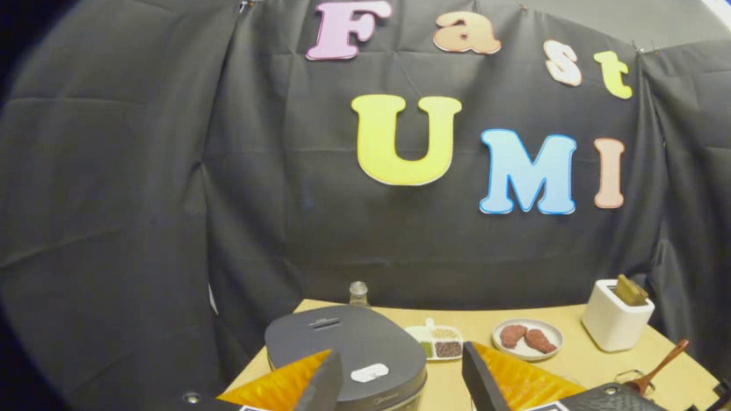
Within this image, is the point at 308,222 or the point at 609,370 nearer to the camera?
the point at 609,370

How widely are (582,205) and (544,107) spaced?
440 mm

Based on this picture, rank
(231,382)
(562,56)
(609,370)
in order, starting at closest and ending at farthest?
1. (609,370)
2. (562,56)
3. (231,382)

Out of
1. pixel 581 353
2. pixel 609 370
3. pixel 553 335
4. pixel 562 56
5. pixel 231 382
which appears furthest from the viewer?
pixel 231 382

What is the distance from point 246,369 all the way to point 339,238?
21.41 inches

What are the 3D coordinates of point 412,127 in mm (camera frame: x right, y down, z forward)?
(148, -291, 879)

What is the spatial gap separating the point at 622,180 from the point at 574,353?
753mm

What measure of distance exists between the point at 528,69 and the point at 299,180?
36.18 inches

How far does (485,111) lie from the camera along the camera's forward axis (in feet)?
2.729

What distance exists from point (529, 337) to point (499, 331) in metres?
0.095

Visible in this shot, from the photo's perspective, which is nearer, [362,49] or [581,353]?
[581,353]

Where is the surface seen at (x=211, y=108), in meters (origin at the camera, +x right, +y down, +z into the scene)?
(-0.587, -0.408, 0.877)

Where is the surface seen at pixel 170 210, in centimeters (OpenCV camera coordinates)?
(-63.0, 1.0, 73.9)

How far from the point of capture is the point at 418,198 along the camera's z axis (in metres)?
0.888

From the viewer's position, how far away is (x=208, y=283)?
34.34 inches

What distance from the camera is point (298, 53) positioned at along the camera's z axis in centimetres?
88.5

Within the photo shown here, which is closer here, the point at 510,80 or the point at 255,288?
the point at 510,80

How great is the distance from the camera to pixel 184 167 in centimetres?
79.8

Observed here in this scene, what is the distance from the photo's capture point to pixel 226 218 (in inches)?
36.42

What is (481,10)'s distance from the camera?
74.7 cm

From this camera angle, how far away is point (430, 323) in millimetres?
764

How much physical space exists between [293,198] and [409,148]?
42.3 centimetres

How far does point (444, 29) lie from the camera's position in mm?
795
